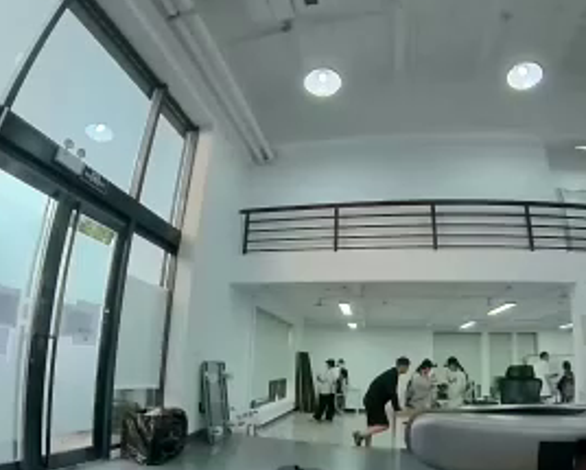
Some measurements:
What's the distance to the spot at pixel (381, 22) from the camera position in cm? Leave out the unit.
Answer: 445
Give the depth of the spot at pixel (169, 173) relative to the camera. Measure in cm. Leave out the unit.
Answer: 459
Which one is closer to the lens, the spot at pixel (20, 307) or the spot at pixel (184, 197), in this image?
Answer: spot at pixel (20, 307)
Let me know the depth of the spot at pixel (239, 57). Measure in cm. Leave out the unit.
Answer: 514
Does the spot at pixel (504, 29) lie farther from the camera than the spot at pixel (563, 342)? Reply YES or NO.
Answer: NO
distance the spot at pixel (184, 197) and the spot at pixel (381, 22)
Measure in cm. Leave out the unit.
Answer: 376
